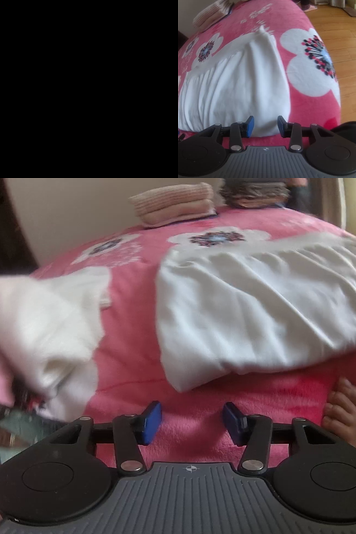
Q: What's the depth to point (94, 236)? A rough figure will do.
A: Somewhere near 1.35 m.
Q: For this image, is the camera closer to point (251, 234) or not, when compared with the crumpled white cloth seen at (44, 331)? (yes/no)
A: No.
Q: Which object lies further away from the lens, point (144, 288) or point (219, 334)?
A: That would be point (144, 288).
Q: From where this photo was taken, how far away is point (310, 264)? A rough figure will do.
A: Looks like 0.23 m.
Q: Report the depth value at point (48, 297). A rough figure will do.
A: 0.20 m, roughly.
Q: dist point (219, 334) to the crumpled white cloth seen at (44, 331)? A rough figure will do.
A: roughly 0.17 m
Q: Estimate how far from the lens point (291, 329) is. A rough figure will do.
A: 0.16 m.
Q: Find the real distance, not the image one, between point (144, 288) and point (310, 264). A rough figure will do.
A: Estimated: 0.25 m.
